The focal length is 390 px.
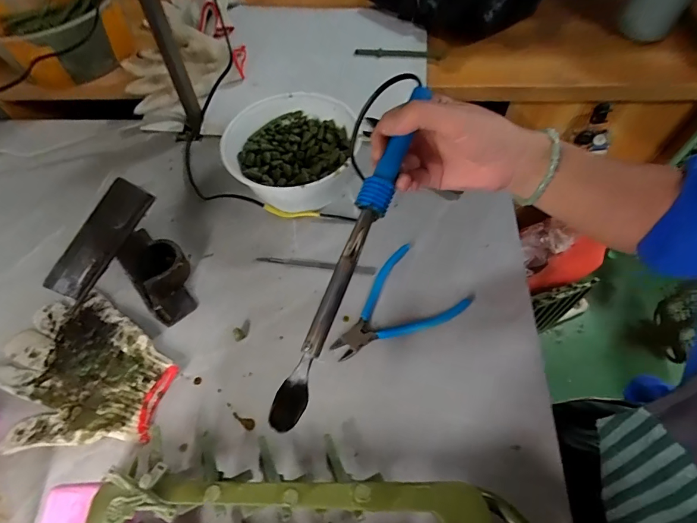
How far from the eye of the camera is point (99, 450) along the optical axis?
367mm

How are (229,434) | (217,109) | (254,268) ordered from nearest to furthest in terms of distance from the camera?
1. (229,434)
2. (254,268)
3. (217,109)

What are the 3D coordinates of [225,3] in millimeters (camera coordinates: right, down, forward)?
(-226, -472, 708)

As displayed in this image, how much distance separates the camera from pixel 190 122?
1.993 feet

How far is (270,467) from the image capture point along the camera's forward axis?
1.061ft

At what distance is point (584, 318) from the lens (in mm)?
1152

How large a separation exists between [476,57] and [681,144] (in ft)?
1.237

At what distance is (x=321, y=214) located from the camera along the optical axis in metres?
0.492

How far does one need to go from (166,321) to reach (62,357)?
11.3 cm

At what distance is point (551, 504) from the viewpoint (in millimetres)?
326

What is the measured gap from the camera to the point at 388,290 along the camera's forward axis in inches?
17.37

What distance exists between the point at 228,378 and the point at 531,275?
664 millimetres

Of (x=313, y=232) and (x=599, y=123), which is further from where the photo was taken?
(x=599, y=123)

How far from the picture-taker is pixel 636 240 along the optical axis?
1.224ft

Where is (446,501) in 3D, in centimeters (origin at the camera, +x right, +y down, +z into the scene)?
(7.2, 17.5, 28.2)

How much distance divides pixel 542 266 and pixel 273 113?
61.7 centimetres

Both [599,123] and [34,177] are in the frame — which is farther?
[599,123]

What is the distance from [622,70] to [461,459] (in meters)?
0.636

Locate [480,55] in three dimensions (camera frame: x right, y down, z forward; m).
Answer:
(0.224, -0.350, 0.656)

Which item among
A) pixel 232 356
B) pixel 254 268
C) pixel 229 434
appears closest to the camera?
pixel 229 434

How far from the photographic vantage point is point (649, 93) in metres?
0.610

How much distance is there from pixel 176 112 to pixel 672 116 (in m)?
0.791

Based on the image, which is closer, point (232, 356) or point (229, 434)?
point (229, 434)
